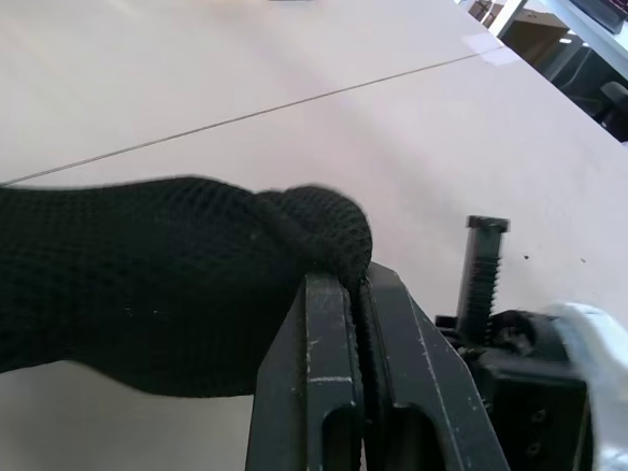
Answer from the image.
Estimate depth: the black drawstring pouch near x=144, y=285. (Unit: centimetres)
9 cm
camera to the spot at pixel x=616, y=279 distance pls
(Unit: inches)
13 in
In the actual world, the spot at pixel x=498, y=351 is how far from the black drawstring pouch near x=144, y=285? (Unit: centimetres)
9 cm
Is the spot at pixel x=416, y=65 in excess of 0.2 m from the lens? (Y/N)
Y
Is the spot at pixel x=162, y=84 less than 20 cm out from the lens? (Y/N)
N
